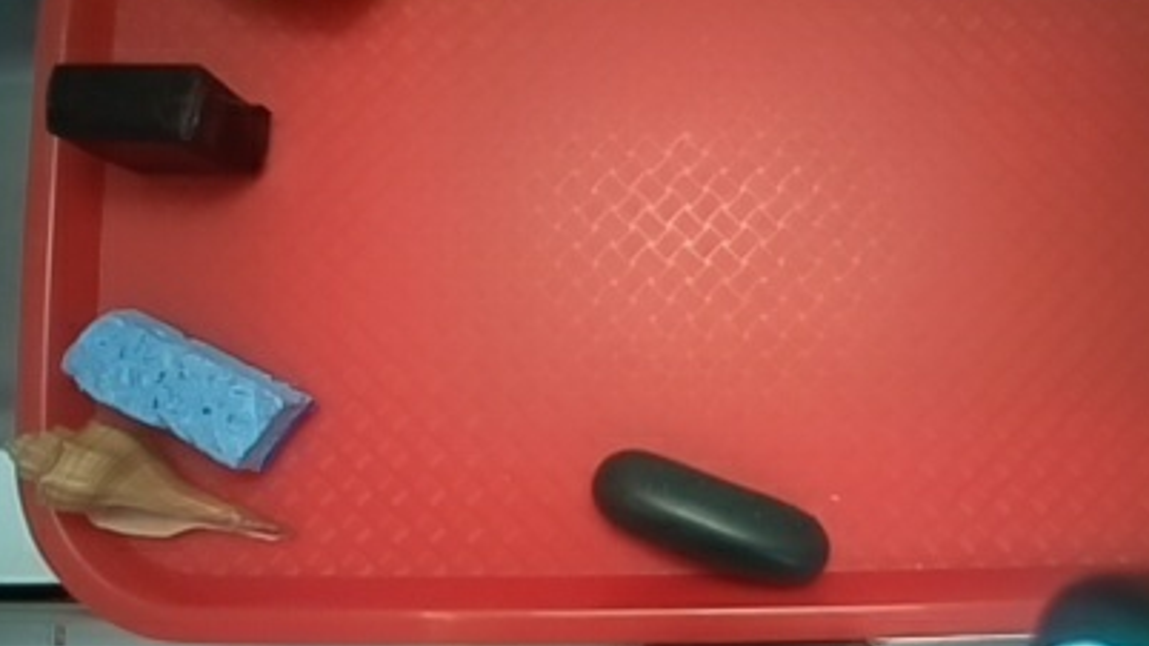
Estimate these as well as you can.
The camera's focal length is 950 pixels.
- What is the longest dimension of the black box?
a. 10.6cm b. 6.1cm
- b
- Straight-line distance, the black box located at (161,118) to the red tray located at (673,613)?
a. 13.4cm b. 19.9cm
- b
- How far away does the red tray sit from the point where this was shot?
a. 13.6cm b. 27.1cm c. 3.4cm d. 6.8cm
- b
